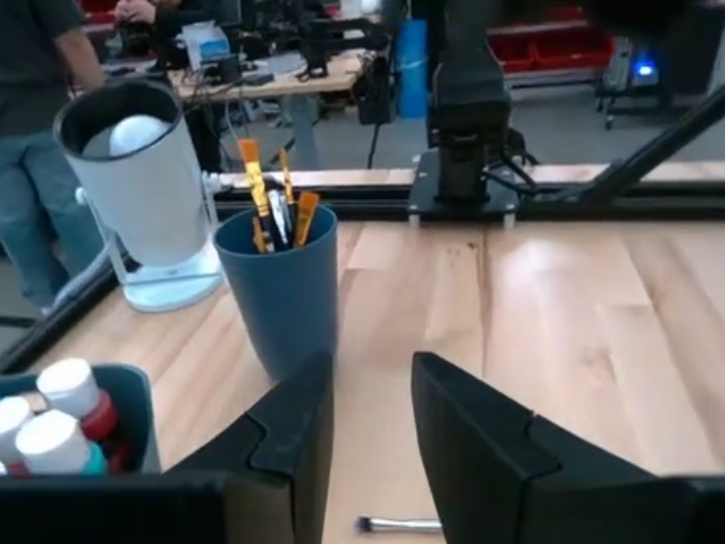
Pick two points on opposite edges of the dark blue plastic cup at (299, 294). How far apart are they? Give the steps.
True span ≈ 7.3 cm
Endpoints: (234, 297), (338, 293)
Span in pixels = √((338 − 234)² + (297 − 293)²) = 104 px
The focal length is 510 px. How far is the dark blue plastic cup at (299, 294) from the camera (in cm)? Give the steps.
Distance from the camera = focal length × true span ÷ span in pixels = 510 × 7.3 ÷ 104 = 35.8 cm
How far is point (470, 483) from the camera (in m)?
0.074
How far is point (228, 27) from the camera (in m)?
2.185
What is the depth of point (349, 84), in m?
1.830
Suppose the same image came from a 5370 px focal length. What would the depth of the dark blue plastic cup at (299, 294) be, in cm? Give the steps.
Distance from the camera = focal length × true span ÷ span in pixels = 5370 × 7.3 ÷ 104 = 376.9 cm
